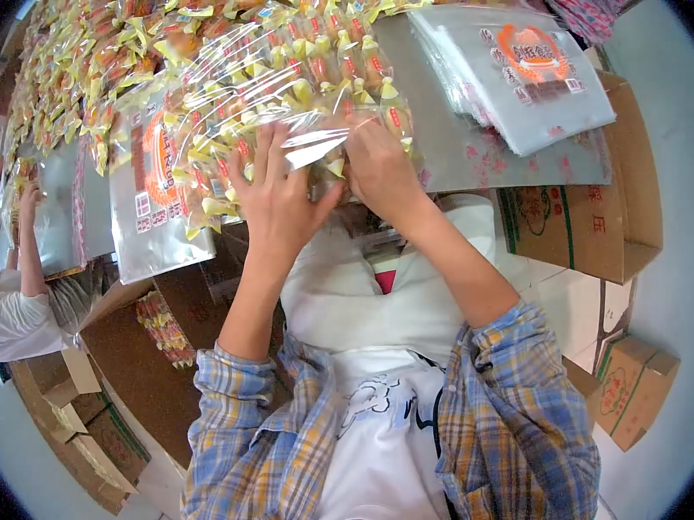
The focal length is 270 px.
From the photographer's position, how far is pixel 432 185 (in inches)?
14.47

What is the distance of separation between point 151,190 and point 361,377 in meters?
0.473

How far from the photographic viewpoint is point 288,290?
48.2cm

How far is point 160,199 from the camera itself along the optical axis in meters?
0.362

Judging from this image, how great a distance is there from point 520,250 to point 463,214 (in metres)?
0.665

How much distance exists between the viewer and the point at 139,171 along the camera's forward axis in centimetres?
35.6

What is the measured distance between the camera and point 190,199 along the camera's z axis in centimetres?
32.3

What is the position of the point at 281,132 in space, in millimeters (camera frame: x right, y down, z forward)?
(-74, -145, 273)

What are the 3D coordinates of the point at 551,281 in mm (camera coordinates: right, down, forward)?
(979, 104, 1002)

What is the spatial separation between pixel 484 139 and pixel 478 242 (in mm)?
186

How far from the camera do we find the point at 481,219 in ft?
1.466

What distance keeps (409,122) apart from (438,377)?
13.46 inches

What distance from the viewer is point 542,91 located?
1.013ft

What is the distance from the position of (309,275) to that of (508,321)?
12.82 inches

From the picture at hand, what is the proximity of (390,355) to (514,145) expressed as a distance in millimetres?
385

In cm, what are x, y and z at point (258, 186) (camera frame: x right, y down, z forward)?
(-9.8, -8.1, 27.5)

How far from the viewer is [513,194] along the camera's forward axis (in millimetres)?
883

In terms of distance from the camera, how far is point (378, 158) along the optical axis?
27.0 cm
